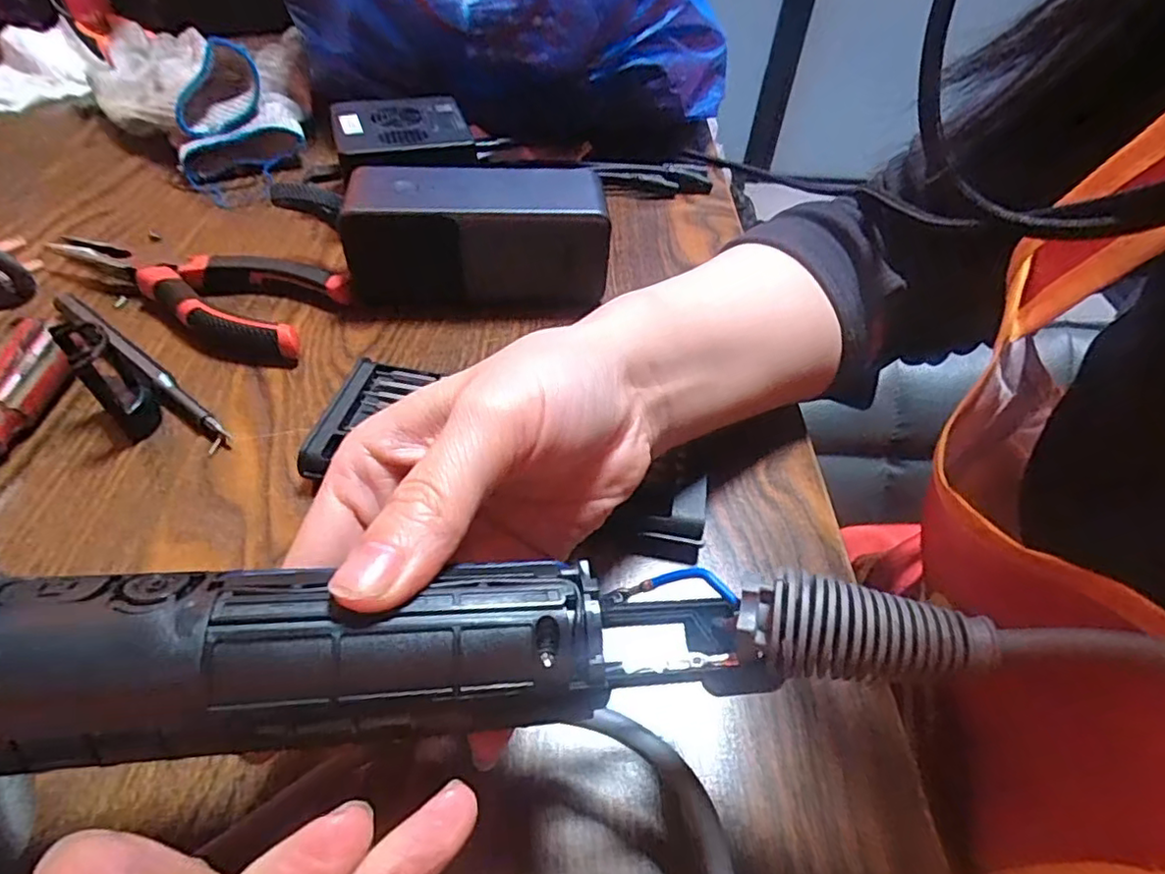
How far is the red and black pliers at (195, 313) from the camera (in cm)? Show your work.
Opposite edges: (45, 247), (350, 287)
Actual size across the line of sight ≈ 15.3 cm
Apparent size = √((350 - 45)² + (287 - 247)²) = 308 px
Focal length ≈ 620 px
Depth = focal length × actual size / apparent size = 620 × 15.3 / 308 = 30.8 cm
